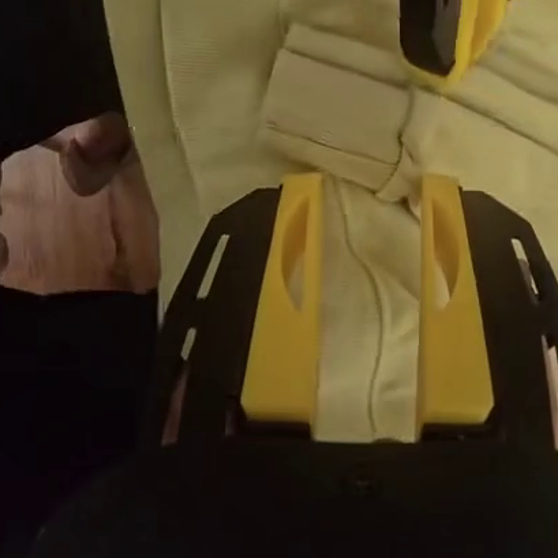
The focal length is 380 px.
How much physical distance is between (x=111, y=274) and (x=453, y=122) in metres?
0.836

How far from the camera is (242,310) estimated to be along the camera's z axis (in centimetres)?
8.3

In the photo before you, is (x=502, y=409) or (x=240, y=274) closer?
(x=502, y=409)

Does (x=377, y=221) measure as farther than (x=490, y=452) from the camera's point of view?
Yes

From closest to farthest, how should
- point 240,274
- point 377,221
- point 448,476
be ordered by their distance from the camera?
point 448,476
point 240,274
point 377,221

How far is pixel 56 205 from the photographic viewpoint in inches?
32.23

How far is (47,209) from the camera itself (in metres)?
0.817

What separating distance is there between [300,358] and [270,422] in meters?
0.013

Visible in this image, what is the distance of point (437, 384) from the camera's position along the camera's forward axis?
6.6 cm

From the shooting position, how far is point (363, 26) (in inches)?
6.60

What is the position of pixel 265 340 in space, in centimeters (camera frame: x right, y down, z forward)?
(-0.3, 1.2, 7.8)

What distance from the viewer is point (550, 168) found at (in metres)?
0.198

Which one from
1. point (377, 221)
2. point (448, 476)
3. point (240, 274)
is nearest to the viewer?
point (448, 476)

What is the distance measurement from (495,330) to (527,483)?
0.032 meters

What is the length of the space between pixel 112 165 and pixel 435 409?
75.6cm

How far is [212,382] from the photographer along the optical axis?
7.3 cm

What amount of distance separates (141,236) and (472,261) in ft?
2.806

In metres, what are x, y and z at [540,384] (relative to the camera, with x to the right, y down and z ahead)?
(0.047, 0.022, 0.061)

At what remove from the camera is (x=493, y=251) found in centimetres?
8.1

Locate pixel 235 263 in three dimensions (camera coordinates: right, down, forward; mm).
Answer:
(-10, -3, 91)

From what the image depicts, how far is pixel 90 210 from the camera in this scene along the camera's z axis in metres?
0.836

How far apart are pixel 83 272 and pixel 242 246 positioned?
87.8 centimetres
